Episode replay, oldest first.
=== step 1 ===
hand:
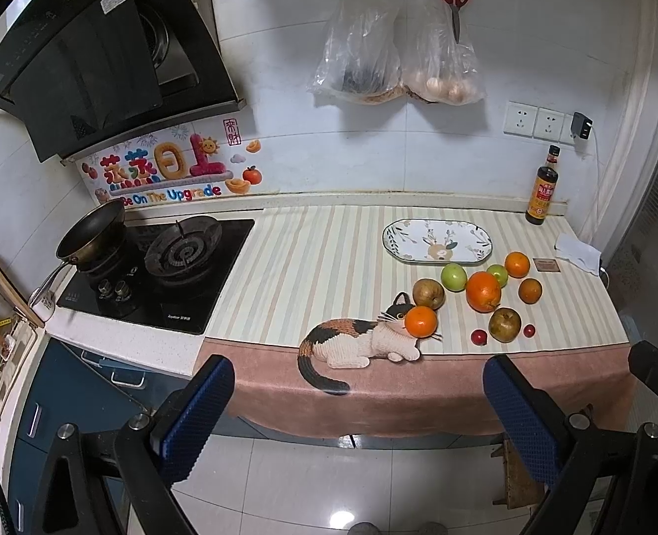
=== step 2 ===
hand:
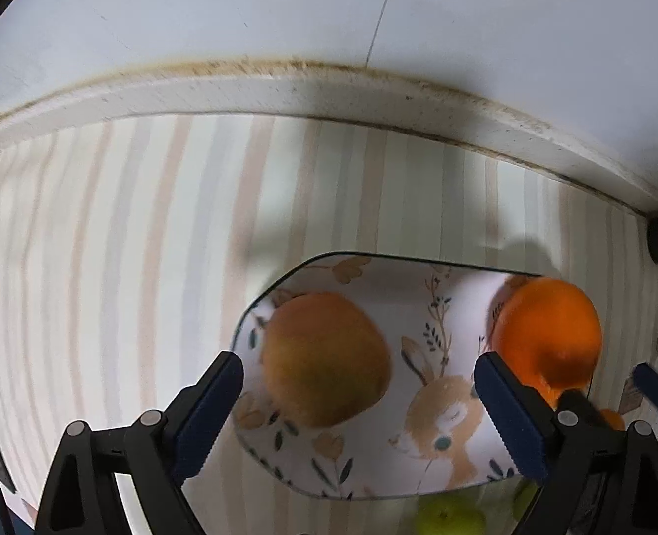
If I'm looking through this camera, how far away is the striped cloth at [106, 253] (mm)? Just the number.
181
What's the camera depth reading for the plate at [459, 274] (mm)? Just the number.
171
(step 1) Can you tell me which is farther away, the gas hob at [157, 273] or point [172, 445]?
gas hob at [157, 273]
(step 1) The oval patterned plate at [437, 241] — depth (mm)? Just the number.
727
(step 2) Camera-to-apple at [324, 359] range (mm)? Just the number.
121
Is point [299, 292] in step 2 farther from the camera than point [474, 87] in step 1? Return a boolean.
False
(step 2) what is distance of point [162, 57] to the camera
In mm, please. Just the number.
140
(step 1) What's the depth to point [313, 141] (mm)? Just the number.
760
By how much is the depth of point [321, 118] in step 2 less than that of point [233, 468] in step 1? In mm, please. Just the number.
850
